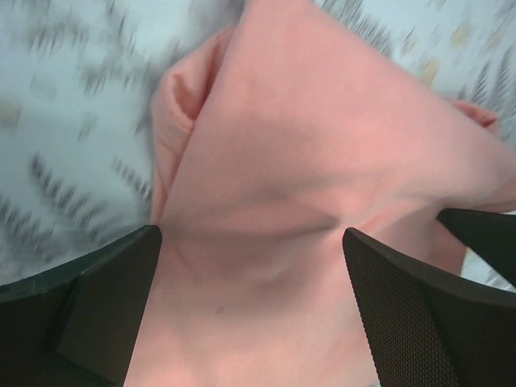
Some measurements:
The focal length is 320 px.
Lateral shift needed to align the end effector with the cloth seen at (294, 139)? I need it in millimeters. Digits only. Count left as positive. -20
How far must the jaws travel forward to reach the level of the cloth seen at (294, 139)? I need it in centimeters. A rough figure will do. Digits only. 3
